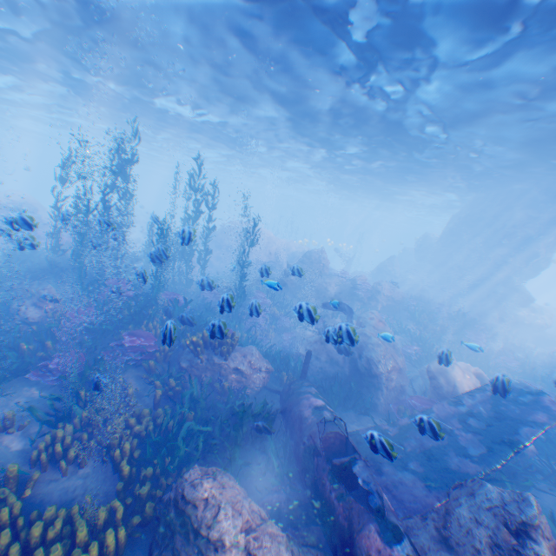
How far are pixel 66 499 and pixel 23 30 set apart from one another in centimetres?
2081

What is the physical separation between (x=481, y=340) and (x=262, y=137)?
22204mm

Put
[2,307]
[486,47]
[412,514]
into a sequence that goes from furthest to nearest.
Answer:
[2,307] → [486,47] → [412,514]

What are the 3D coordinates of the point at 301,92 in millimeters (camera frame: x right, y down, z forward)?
(1253, -9726, 14578)

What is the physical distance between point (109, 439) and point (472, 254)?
32164 millimetres

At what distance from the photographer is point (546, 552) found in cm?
402

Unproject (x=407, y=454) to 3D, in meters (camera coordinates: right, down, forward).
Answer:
(3.26, 4.47, 7.03)

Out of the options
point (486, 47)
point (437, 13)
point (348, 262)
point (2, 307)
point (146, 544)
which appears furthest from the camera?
point (348, 262)

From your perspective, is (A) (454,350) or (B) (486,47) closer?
(B) (486,47)

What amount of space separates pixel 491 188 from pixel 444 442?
26194 mm

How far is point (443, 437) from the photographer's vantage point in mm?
7309

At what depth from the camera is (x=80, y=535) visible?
4121 mm

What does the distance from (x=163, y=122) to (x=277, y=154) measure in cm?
1076

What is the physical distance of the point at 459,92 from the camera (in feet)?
38.9

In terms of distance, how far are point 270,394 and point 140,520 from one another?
532 centimetres

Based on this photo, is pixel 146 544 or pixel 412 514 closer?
pixel 146 544

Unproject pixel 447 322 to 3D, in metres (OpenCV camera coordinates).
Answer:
(11.29, 2.97, 18.48)

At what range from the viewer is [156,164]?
178ft

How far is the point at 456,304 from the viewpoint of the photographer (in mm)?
27234

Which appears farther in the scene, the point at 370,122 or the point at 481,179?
the point at 481,179

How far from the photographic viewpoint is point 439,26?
28.5ft

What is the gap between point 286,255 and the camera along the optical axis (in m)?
30.7

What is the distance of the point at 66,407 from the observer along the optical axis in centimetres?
706
